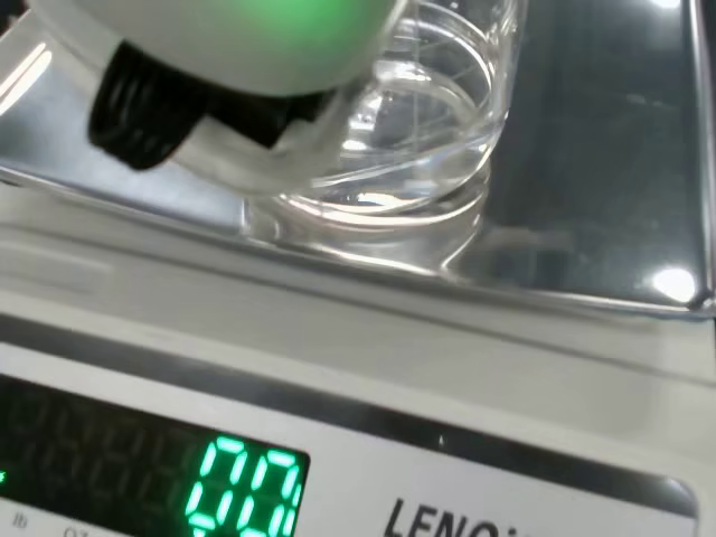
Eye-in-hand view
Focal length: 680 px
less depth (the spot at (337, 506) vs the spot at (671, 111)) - The spot at (337, 506)
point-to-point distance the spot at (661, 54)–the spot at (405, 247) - 3.6 in
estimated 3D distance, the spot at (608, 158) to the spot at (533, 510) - 3.4 in
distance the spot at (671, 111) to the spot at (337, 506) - 5.0 in
